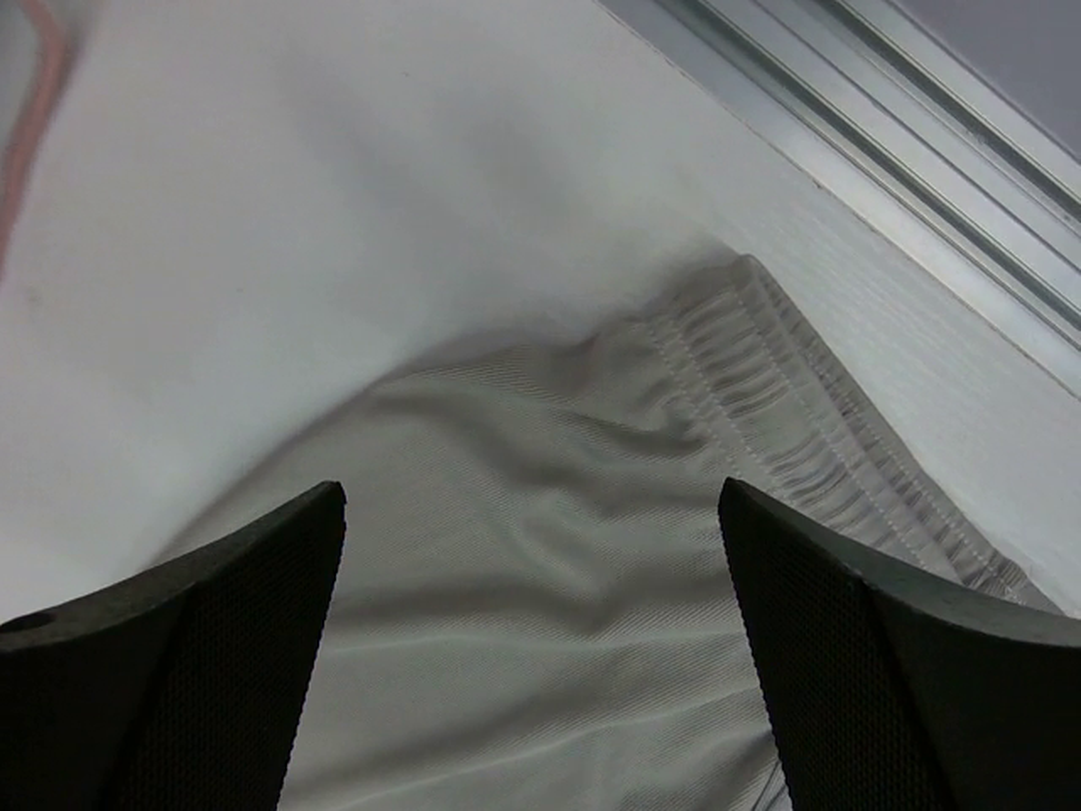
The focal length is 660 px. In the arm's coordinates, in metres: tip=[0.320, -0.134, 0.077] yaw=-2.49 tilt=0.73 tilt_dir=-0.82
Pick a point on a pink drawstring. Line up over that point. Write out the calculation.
Pink drawstring: pixel (36, 114)
Where the gripper would land: (547, 448)
Gap right in the image ≈ -0.160 m
Gap up in the image ≈ 0.105 m
Image right, in the arm's axes = (cos(yaw), sin(yaw)) = (cos(-2.49), sin(-2.49)) = (-0.795, -0.606)
Image up, in the arm's axes = (-sin(yaw), cos(yaw)) = (0.606, -0.795)
Move = gap right × image right + gap up × image up = -0.160 × (-0.795, -0.606) + 0.105 × (0.606, -0.795) = (0.191, 0.013) m
Target = tip + move = (0.320, -0.134) + (0.191, 0.013) = (0.511, -0.121) m
Distance to move = √(0.191² + 0.013²) = 0.191 m
Already lined up (within 0.02 m)? 0.191 ≥ 0.02, so no
